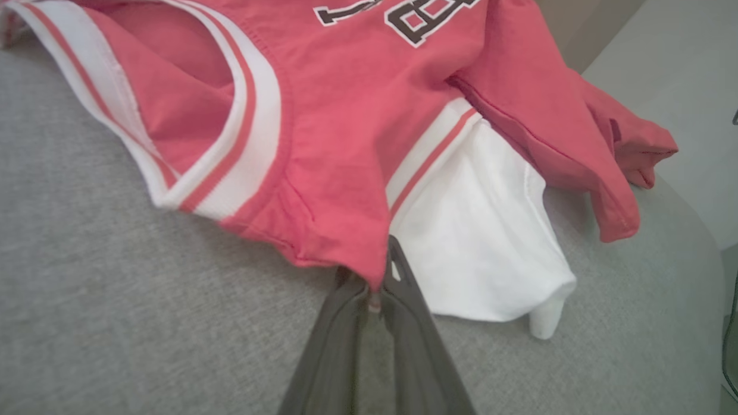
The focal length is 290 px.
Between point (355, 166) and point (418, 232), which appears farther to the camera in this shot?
point (418, 232)

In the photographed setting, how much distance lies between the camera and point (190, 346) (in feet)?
0.27

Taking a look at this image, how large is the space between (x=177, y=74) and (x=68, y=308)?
3.51 inches

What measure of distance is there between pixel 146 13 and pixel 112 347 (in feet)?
0.47

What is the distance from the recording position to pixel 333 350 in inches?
2.44

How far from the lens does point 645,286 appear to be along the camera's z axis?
197 millimetres

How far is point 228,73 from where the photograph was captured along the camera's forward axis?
0.13m

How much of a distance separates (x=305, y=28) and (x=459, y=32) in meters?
0.09

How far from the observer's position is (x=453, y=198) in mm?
141

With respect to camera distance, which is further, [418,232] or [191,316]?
[418,232]

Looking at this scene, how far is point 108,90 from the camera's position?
0.353ft

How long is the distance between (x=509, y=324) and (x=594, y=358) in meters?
0.06

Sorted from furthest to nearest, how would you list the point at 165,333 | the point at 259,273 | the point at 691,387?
the point at 691,387, the point at 259,273, the point at 165,333

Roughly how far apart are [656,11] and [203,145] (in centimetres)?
90.7

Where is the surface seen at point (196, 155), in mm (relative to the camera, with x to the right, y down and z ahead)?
(-65, -20, 110)

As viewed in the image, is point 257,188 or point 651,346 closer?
point 257,188

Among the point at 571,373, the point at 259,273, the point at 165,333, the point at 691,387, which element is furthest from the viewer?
the point at 691,387

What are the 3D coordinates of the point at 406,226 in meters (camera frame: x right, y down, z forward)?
(0.016, 0.008, 0.126)

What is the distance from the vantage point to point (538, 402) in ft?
0.37

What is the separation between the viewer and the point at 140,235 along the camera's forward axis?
94mm

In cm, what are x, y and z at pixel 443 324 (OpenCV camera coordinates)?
(3.1, 4.8, 11.7)

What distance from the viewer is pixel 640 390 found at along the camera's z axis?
14.0 cm

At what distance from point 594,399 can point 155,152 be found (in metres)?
0.21
